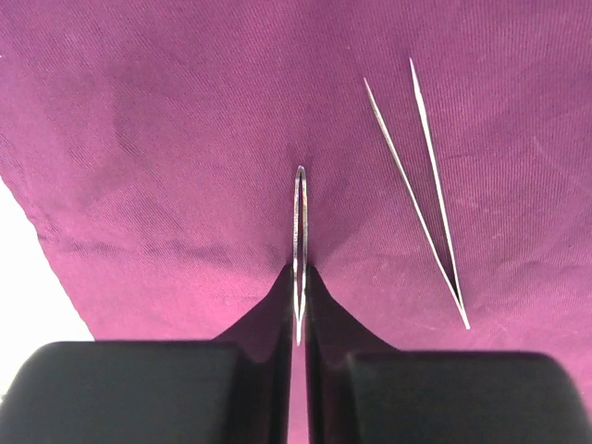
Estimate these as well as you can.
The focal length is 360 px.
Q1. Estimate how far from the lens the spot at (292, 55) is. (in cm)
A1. It's roughly 9.1 centimeters from the lens.

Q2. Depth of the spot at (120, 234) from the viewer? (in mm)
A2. 138 millimeters from the camera.

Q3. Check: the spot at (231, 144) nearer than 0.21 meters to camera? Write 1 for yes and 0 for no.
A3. 1

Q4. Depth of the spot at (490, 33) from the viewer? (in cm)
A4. I'd estimate 8.6 centimeters.

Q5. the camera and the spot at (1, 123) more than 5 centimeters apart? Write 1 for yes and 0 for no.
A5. 1

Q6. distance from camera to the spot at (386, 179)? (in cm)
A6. 11.5 centimeters.

